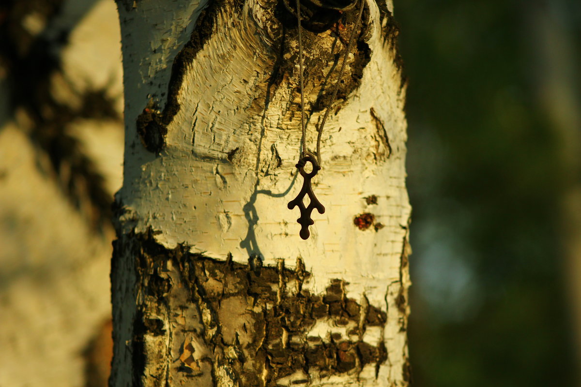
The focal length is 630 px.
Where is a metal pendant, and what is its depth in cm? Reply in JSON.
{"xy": [308, 192], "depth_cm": 41.1}
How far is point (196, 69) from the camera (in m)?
0.410
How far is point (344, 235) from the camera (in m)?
0.428
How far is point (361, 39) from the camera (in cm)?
40.4
